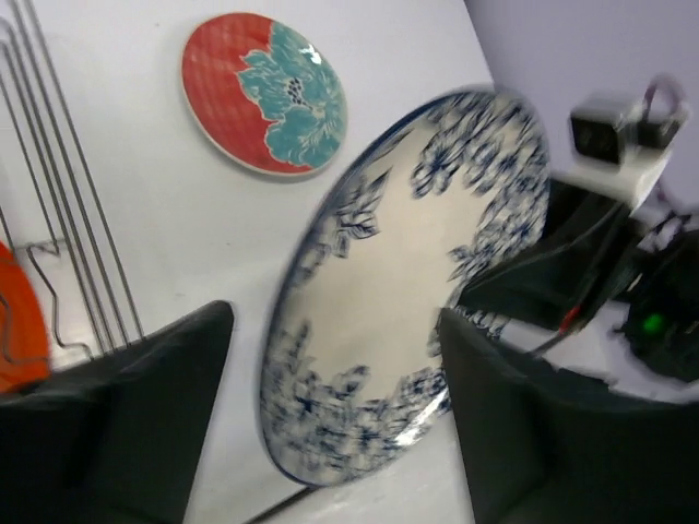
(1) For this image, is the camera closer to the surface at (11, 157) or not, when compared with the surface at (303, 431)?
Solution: No
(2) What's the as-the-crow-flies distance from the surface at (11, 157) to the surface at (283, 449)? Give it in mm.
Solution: 383 millimetres
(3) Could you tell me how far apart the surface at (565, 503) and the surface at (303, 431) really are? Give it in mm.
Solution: 162 millimetres
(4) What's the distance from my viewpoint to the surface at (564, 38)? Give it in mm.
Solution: 757 millimetres
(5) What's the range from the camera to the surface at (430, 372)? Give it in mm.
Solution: 267 millimetres
